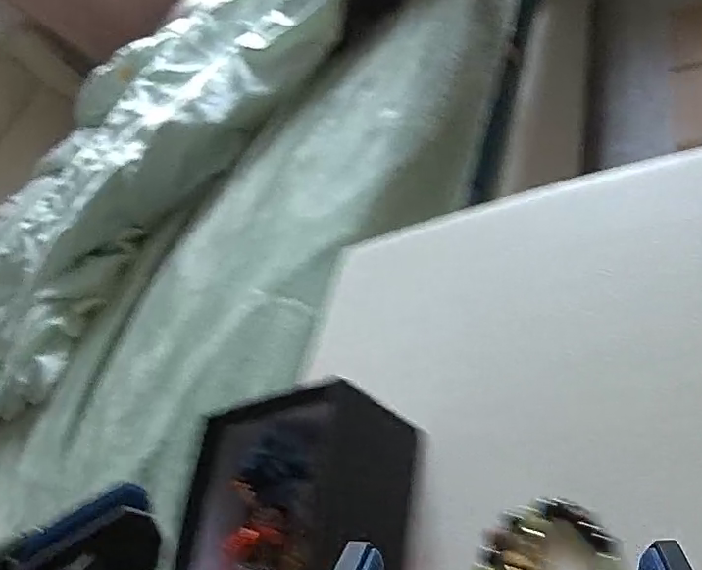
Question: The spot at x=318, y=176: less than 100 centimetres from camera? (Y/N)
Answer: Y

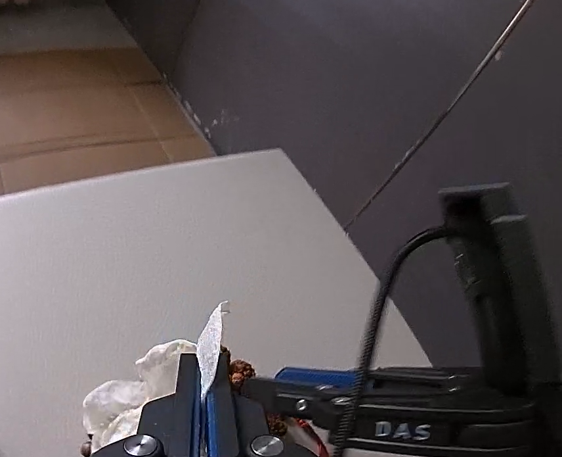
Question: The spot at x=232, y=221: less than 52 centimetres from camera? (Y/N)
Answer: Y

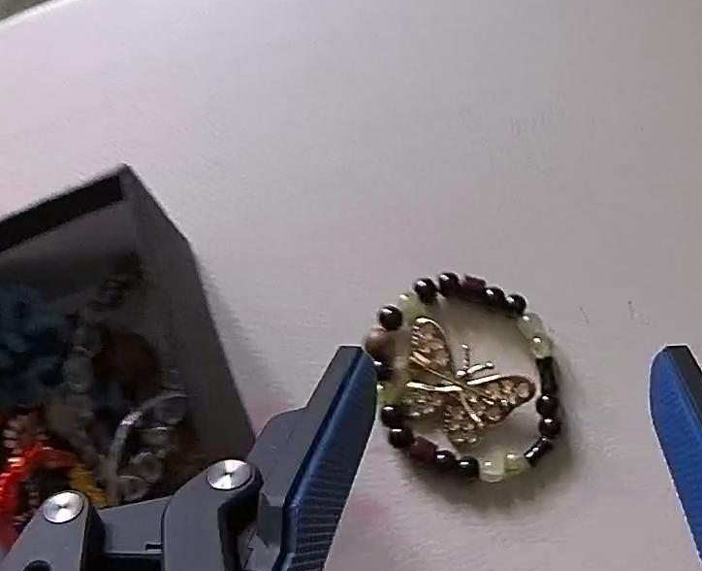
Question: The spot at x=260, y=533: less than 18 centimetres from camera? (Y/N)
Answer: Y

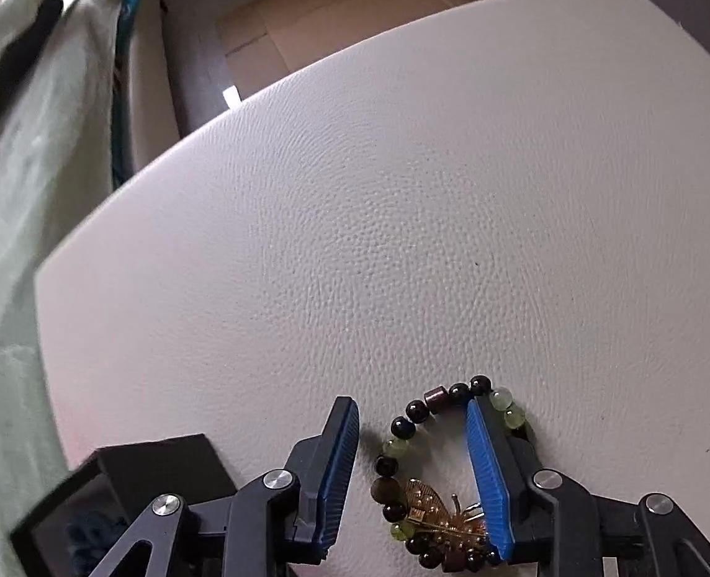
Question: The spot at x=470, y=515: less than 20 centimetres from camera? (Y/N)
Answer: Y

